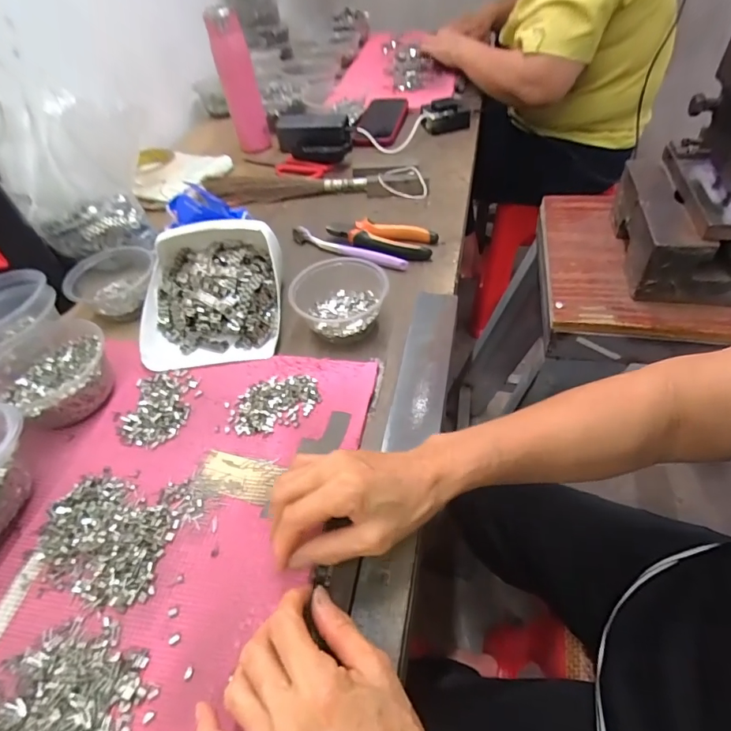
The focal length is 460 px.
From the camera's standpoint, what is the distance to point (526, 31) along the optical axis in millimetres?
852

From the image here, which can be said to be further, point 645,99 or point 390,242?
point 645,99

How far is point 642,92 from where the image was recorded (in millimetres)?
923

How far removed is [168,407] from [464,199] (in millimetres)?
514

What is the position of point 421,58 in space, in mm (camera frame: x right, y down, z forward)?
(131, -721, 1069)

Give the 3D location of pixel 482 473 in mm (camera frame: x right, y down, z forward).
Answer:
(84, 77, 326)

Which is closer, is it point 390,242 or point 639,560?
point 639,560

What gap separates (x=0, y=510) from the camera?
1.182 ft

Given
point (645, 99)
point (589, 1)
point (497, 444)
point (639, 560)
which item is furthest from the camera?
point (645, 99)

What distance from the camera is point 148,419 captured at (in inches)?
17.31

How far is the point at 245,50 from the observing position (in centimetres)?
75.0

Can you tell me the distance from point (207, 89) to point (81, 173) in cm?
50.4

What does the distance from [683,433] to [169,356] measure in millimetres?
481

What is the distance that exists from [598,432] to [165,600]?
0.34 m

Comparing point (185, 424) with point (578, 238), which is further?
point (578, 238)

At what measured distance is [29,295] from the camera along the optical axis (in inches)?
20.01

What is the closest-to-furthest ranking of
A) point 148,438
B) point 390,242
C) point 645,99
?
point 148,438 → point 390,242 → point 645,99

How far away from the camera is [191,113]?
99.8 cm

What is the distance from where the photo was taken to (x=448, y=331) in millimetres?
495

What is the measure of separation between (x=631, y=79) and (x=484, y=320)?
74.5cm

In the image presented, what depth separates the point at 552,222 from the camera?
68.6 centimetres

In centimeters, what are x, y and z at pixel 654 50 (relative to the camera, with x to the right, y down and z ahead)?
(55.8, -60.9, 88.0)
